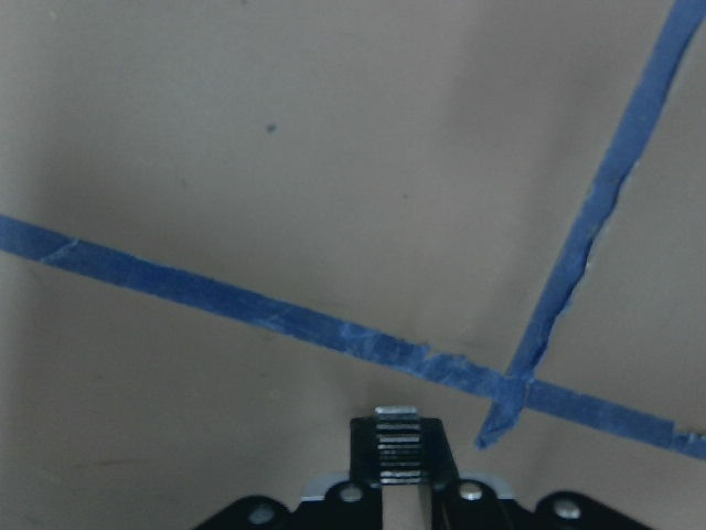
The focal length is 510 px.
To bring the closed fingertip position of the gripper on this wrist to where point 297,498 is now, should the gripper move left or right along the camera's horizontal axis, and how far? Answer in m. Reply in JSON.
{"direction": "left", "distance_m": 0.031}

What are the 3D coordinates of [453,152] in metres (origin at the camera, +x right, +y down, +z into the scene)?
(0.027, -0.031, 0.141)

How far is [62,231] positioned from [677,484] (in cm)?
20.8

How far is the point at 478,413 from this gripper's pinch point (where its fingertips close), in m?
0.028

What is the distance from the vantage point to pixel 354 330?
0.152 m

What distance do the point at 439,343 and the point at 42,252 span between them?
0.385 ft

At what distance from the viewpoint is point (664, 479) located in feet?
0.553

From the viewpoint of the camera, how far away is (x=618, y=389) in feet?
0.524

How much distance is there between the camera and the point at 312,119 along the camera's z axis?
138mm

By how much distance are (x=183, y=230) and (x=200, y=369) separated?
42 mm

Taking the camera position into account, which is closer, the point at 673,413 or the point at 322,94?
the point at 322,94

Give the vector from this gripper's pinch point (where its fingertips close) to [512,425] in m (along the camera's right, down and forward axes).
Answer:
(0.037, -0.007, 0.002)

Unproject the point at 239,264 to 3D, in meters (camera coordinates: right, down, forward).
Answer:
(-0.033, -0.001, 0.147)

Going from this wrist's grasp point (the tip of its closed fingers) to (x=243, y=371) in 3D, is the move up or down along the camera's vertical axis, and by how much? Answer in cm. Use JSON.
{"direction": "up", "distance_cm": 2.6}

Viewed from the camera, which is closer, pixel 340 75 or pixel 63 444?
pixel 340 75

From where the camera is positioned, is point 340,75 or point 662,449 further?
point 662,449

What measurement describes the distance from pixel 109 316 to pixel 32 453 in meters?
0.054

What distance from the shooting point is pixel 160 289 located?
0.485ft

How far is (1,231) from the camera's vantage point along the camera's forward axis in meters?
0.142

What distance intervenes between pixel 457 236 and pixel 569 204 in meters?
0.033

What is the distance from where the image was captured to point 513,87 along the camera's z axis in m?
0.137

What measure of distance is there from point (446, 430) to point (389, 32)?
0.117m

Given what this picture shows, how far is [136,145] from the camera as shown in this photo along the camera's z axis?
13.8cm

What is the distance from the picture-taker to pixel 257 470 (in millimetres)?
163

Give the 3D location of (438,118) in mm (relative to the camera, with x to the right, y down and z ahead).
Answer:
(22, -40, 138)
